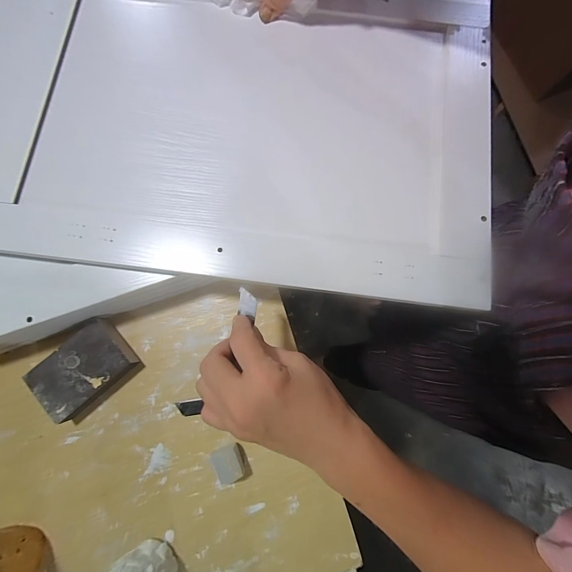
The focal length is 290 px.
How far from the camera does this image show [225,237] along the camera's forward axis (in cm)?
29.0

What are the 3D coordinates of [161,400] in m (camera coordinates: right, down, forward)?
(-0.145, 0.133, 0.336)

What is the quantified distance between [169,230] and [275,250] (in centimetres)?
11.0

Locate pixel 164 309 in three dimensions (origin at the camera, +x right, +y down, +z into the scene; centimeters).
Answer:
(-15.0, 2.9, 35.6)

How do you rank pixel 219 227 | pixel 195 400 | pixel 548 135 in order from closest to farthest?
1. pixel 219 227
2. pixel 195 400
3. pixel 548 135

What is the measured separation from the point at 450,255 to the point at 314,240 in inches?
5.40

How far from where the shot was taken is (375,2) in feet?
1.128

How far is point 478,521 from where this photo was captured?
21.8 centimetres

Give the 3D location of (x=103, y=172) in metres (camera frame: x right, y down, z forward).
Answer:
(-0.191, -0.119, 0.302)

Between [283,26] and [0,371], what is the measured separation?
0.532 metres

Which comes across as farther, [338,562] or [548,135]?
[548,135]

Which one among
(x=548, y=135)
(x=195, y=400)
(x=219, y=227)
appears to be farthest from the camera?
(x=548, y=135)

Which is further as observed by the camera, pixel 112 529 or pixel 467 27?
pixel 467 27

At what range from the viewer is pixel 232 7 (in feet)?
1.128

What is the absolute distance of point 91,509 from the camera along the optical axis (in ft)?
1.032

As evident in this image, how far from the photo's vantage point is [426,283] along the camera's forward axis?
0.934 ft

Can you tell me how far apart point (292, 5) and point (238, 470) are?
0.526m

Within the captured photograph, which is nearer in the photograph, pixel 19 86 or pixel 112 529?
pixel 112 529

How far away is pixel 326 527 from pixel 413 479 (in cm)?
16.9

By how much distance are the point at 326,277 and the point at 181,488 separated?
28.4 cm

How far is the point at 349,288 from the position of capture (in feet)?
0.932

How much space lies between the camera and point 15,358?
0.345 m

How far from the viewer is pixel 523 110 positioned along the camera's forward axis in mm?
1419
